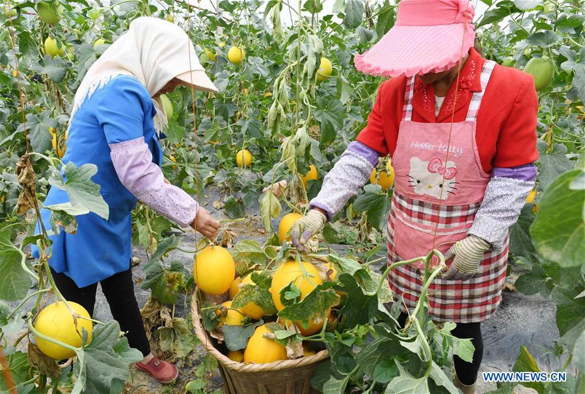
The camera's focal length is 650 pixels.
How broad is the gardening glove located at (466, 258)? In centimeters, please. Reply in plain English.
10 centimetres
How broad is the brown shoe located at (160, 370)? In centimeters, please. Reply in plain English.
8 centimetres
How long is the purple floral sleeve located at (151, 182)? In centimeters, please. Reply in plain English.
Approximately 34 centimetres.
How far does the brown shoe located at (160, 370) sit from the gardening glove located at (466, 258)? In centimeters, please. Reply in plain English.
It's about 127 centimetres.
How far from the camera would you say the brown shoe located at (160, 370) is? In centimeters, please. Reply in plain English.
Estimated at 247 centimetres.
